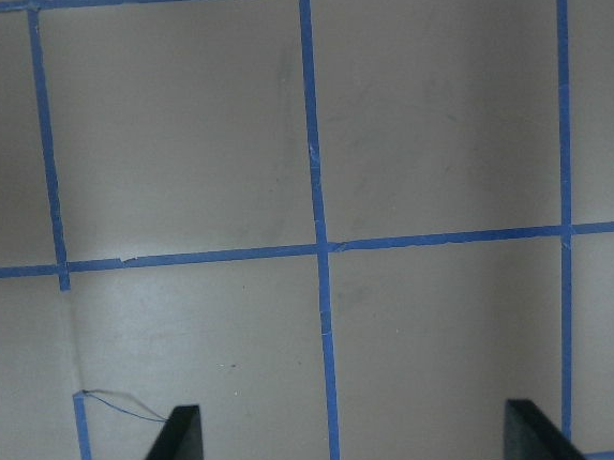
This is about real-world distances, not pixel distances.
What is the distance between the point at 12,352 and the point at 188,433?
437 mm

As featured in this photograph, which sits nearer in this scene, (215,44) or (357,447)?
(215,44)

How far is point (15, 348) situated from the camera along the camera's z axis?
0.480 meters

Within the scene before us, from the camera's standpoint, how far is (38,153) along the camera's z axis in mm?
461

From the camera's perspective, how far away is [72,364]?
483 millimetres

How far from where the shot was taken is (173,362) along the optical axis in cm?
48.5

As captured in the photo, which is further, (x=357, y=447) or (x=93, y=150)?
(x=357, y=447)

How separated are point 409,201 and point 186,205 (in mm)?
211

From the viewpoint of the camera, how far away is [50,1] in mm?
448

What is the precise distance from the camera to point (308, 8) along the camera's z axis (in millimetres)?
454

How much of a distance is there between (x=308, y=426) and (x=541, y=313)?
0.843 feet

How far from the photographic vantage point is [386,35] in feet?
1.502

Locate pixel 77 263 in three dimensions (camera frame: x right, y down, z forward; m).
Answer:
(-0.216, 0.032, 0.473)

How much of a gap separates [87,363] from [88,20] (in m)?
0.319

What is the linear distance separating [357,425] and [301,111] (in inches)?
12.29

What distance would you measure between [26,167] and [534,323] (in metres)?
0.507

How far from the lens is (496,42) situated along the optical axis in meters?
0.461

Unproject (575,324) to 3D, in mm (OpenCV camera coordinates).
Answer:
(268, 94, 491)

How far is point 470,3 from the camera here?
0.456 meters

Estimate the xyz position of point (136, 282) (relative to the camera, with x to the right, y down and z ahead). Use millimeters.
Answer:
(-162, 51, 476)
